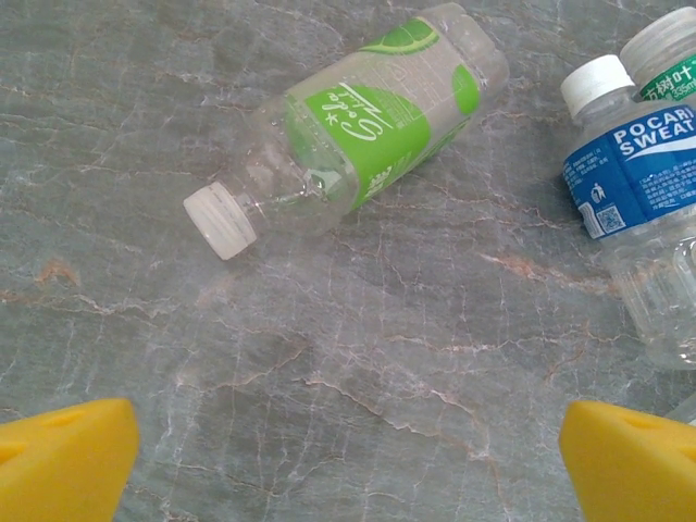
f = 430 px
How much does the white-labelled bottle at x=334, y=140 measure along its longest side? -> 15.8 cm
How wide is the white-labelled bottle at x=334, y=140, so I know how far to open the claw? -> 5.9 cm
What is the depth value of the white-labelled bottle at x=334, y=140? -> 17.7 cm
